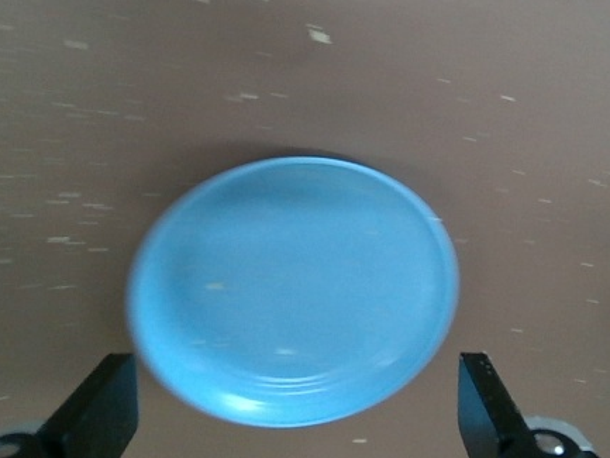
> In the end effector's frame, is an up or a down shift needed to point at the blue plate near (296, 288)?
down
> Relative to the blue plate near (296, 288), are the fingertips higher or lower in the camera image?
lower
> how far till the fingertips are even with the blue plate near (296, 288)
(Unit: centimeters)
approx. 18.9 centimeters
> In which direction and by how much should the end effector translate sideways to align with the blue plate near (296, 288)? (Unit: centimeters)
left: 1.5 centimeters
